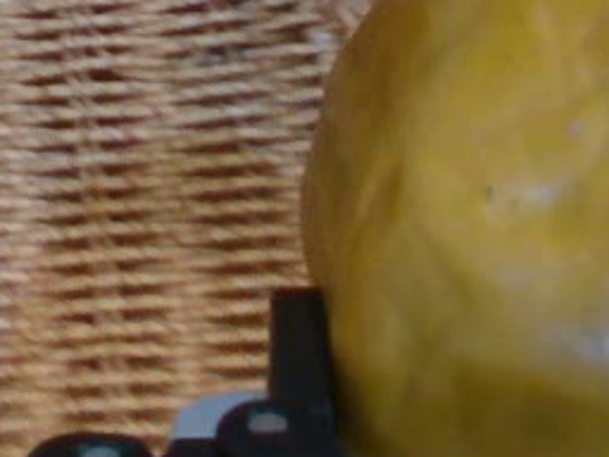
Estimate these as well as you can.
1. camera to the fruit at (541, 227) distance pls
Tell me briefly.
From where the picture was taken, the fruit at (541, 227) is about 6.2 in away.
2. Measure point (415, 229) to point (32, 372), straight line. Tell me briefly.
The Euclidean distance from point (415, 229) to point (32, 372) measures 5.5 in.
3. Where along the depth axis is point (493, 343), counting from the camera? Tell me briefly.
Point (493, 343) appears at a camera distance of 6.2 in.
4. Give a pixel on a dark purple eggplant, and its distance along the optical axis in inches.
I can't find the dark purple eggplant in this picture.
